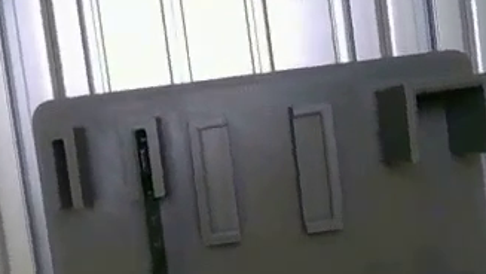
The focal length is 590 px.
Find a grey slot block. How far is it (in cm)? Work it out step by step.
Position in the image: (312, 122)
Endpoints: (310, 106), (324, 232)
Apparent span = √((324 − 310)² + (232 − 106)²) = 127 px
Actual span ≈ 5.7 cm
Distance from the camera = focal length × actual span ÷ apparent span = 590 × 5.7 ÷ 127 = 26.5 cm
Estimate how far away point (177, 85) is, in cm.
27.4
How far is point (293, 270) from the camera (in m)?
0.276
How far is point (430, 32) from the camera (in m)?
0.281
